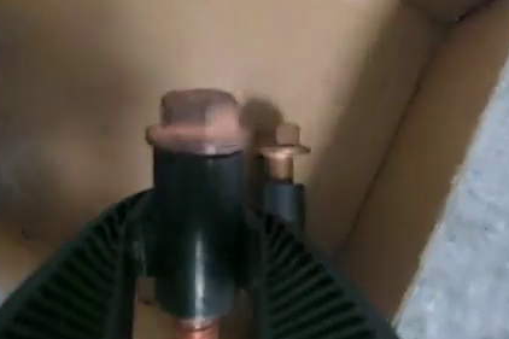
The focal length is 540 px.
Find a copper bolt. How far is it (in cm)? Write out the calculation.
Position in the image: (280, 155)
Edges: (268, 173), (299, 134)
Span in pixels = √((299 − 268)² + (173 − 134)²) = 50 px
True span ≈ 1.7 cm
Depth = focal length × true span ÷ span in pixels = 540 × 1.7 ÷ 50 = 18.4 cm
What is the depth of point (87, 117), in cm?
19.0
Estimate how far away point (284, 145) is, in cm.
18.4
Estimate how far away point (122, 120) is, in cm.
19.2
